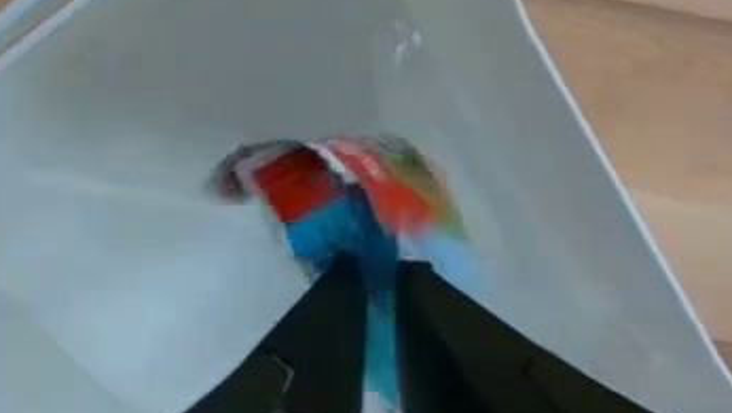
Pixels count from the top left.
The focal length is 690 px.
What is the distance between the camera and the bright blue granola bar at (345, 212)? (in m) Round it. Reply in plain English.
Along the camera's viewing axis, the bright blue granola bar at (345, 212) is 0.11m out.
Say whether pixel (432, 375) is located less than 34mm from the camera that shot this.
no
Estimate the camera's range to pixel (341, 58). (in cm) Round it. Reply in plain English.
Seen from the camera, pixel (341, 58) lies at a depth of 17cm.
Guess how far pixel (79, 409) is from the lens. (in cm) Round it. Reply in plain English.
Seen from the camera, pixel (79, 409) lies at a depth of 18cm.
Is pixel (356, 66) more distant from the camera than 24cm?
no
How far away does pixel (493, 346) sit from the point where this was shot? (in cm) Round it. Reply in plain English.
In camera coordinates, pixel (493, 346) has a depth of 8cm.
